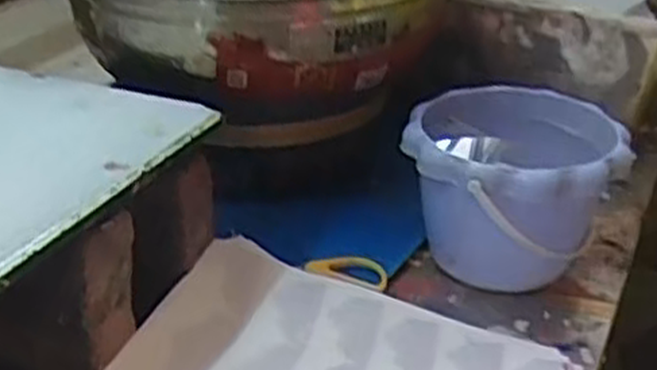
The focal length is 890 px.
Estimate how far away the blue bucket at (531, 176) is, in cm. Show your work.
Edges: (402, 152), (633, 152)
Physical span ~ 18.2 cm
Span in pixels = 633 - 402 = 231 px
Depth = focal length * physical span / span in pixels = 890 * 18.2 / 231 = 70.1 cm
